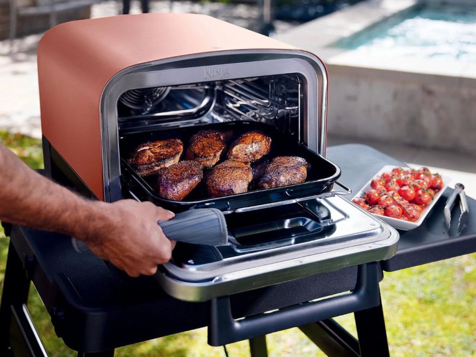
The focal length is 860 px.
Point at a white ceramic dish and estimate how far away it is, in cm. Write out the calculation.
Location: (398, 221)
Edges: (357, 192), (430, 210)
Span in the image = sqrt((430 - 357)**2 + (210 - 192)**2) = 75 px
True span ~ 14.0 cm
Depth = focal length * true span / span in the image = 860 * 14.0 / 75 = 160.5 cm
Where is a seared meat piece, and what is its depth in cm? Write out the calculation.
Location: (156, 155)
Edges: (132, 165), (182, 145)
Span in the image = sqrt((182 - 132)**2 + (165 - 145)**2) = 54 px
True span ~ 10.1 cm
Depth = focal length * true span / span in the image = 860 * 10.1 / 54 = 160.9 cm
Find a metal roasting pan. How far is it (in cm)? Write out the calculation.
Location: (238, 201)
Edges: (122, 166), (338, 176)
Span in the image = sqrt((338 - 122)**2 + (176 - 166)**2) = 216 px
True span ~ 37.1 cm
Depth = focal length * true span / span in the image = 860 * 37.1 / 216 = 147.7 cm
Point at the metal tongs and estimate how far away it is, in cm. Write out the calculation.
Location: (462, 206)
Edges: (457, 230), (459, 183)
Span in the image = sqrt((459 - 457)**2 + (230 - 183)**2) = 47 px
True span ~ 9.2 cm
Depth = focal length * true span / span in the image = 860 * 9.2 / 47 = 168.3 cm
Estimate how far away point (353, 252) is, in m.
1.36
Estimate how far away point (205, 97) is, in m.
1.89
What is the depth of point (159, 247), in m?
1.30
